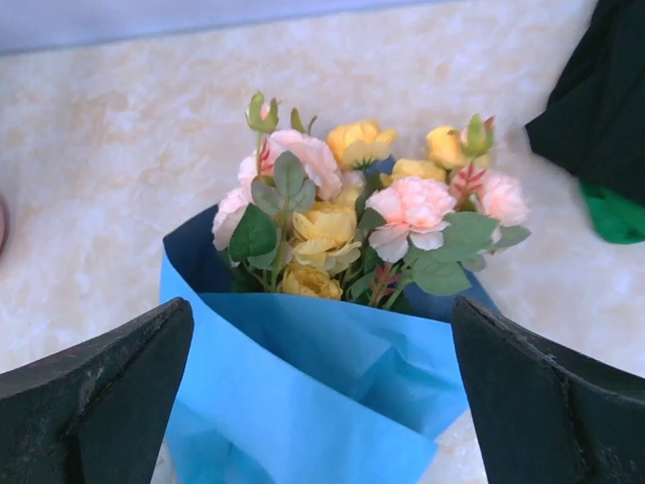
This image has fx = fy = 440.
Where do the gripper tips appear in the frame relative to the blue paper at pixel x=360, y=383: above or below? above
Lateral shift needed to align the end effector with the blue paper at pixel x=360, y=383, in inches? right 0.9 inches
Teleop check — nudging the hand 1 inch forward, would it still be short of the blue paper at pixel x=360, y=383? yes
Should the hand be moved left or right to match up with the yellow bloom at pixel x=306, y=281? left
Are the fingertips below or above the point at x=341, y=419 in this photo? above
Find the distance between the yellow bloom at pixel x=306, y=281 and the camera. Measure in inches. approx. 12.8 inches
